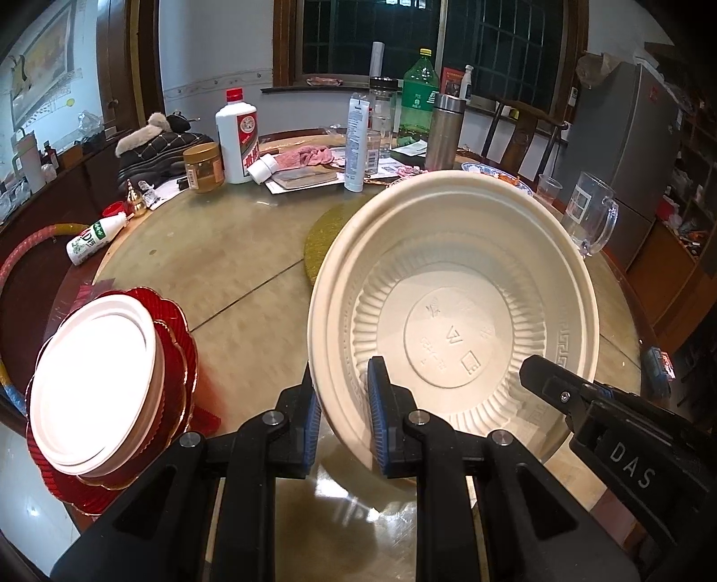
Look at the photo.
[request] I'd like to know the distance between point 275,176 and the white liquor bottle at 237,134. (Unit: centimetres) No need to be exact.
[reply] ~11 cm
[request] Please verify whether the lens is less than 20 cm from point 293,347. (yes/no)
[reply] no
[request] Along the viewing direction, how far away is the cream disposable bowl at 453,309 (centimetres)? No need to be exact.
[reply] ~15 cm
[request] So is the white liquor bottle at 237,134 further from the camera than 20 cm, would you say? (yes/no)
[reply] yes
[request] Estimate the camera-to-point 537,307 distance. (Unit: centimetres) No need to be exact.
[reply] ~13 cm
